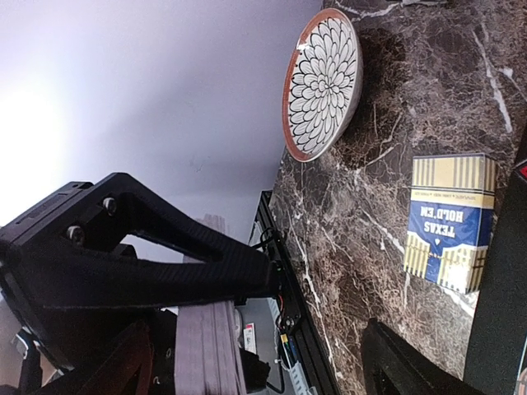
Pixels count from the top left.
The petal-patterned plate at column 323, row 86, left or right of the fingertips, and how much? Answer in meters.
right: 0.091 meters

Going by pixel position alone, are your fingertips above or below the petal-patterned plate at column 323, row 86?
below

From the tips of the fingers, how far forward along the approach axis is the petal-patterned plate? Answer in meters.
about 0.329 meters

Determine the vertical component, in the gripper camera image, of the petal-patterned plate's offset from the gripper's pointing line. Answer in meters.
up: 0.070 meters

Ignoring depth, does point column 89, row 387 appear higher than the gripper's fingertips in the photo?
no

